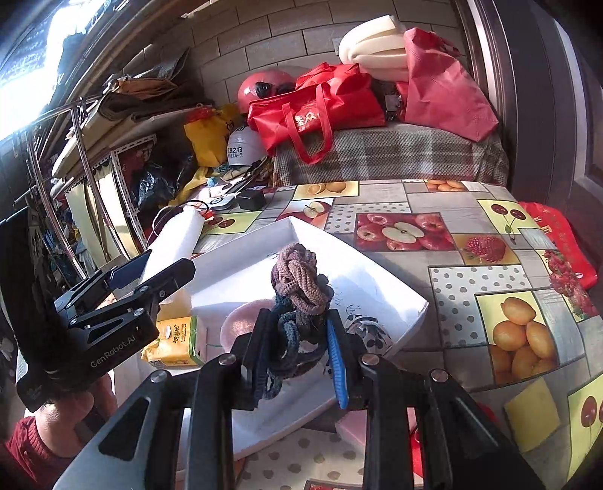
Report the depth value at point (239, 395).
Roughly 65 mm.
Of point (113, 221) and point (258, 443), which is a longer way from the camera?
Point (113, 221) is the farther one.
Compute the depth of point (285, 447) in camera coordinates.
It's about 139 mm away.
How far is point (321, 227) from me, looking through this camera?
405 mm.
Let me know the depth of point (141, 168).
898 mm, roughly.
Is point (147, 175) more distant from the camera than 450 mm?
yes
